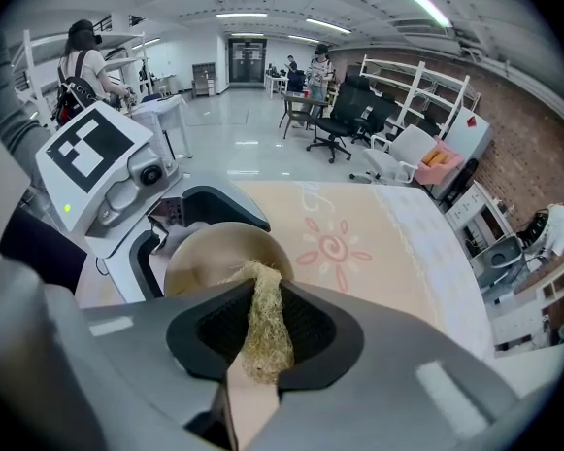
The camera is separated from the spot at pixel (335, 196) by twenty-eight centimetres.
Relative to the camera, the spot at pixel (149, 115) sits at a depth of sixty-nine centimetres.
The spot at pixel (235, 96) is at a depth of three hundred eighty-seven centimetres.
When the spot at pixel (187, 239) and the spot at pixel (137, 228) are compared by distance to the camera, the closer is the spot at pixel (137, 228).
The spot at pixel (326, 165) lies at roughly one hundred eighty-one centimetres from the camera.
In this image, the depth of the spot at pixel (295, 223) is roughly twenty-three centimetres.
The Euclidean distance from the spot at pixel (149, 115) to the spot at pixel (326, 165) measures one hundred ninety-seven centimetres.
